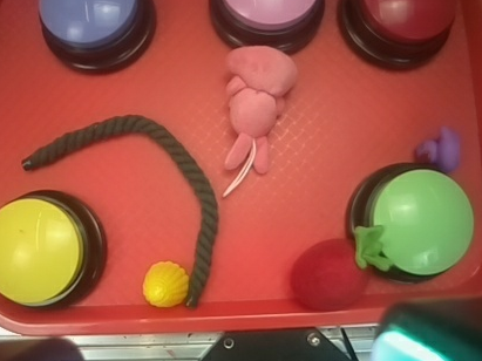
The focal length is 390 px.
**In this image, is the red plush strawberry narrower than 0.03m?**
No.

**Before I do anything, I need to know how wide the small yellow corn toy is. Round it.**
0.03m.

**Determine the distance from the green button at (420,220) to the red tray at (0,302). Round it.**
0.29m.

